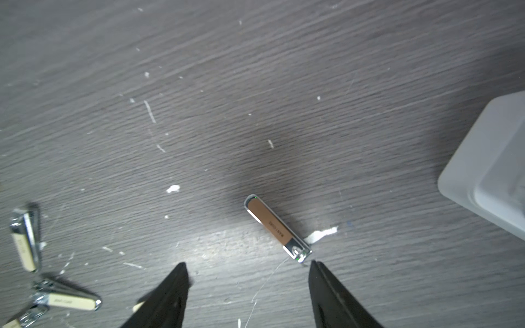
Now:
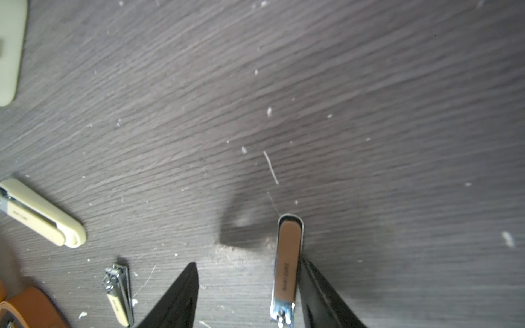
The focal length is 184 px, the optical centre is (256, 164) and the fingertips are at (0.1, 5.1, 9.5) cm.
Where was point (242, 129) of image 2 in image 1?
[130, 86]
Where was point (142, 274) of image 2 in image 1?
[51, 214]
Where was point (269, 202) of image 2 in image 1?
[150, 136]
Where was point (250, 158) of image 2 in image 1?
[136, 105]
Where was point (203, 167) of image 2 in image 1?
[104, 115]
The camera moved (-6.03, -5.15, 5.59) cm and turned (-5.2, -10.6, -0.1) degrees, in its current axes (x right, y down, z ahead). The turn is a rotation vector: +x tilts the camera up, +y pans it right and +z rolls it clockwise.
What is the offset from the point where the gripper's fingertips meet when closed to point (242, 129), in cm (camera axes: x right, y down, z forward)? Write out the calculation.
In image 1: (130, 86)
Lens distortion: small
Corrected for the turn = (130, 86) rotated by (5.2, 10.6, 0.1) degrees = (171, 74)
Disparity in x = 171 − 242 = -71 px
Pixels from centre = 171 − 256 = -85 px
Depth = (focal length × move right − pixels from centre × move ahead) / disparity = (184 × (-6.03) − (-85) × 5.59) / (-71) = (-1109.52 − (-475.15)) / (-71) = -634.37 / (-71) = 8.9 cm
Right of the camera = (x − centre x) × depth / focal length = (242 − 256) × 8.9 / 184 = -0.7 cm
Down from the camera = (y − centre y) × depth / focal length = (129 − 164) × 8.9 / 184 = -1.7 cm
From the fingertips = (right, down, depth) − fingertips = (-0.7, -1.7, 8.9) − (0.1, 5.1, 9.5) = (-0.8, -6.8, -0.6) cm
If I closed now, would that point be between the fingertips? no
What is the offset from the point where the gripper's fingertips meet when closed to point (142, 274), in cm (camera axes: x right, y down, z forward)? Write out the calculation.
In image 1: (51, 214)
Lens distortion: small
Corrected for the turn = (51, 214) rotated by (5.2, 10.6, 0.1) degrees = (117, 190)
Disparity in y = 190 − 274 = -84 px
Pixels from centre = 190 − 164 = 26 px
Depth = (focal length × move down − pixels from centre × move ahead) / disparity = (184 × (-5.15) − 26 × 5.59) / (-84) = (-947.6 − 145.34) / (-84) = -1092.94 / (-84) = 13.0 cm
Right of the camera ≈ -8.1 cm
Down from the camera ≈ 7.2 cm
From the fingertips = (right, down, depth) − fingertips = (-8.1, 7.2, 13.0) − (0.1, 5.1, 9.5) = (-8.2, 2.1, 3.5) cm
If I closed now, would that point be between the fingertips? no
